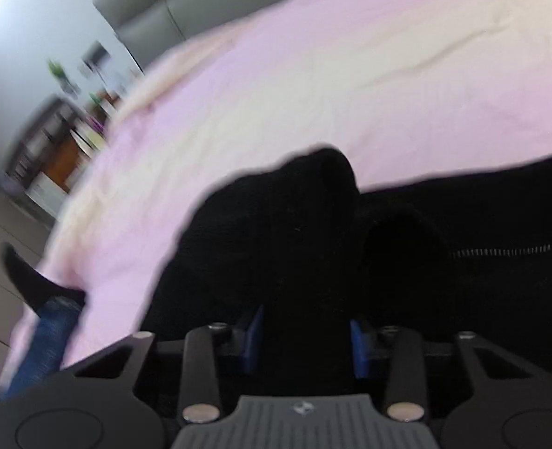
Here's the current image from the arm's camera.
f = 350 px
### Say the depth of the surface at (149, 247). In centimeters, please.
Approximately 40.7 centimeters.

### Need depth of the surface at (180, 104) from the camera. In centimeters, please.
I'd say 68.1 centimeters.

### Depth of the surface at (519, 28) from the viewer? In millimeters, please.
Its depth is about 236 millimeters.

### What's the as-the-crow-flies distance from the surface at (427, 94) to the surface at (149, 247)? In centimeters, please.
Roughly 34.7 centimeters in a straight line.

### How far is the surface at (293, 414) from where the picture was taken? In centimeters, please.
5.5 centimeters from the camera.

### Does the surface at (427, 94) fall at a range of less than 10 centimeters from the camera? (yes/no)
No

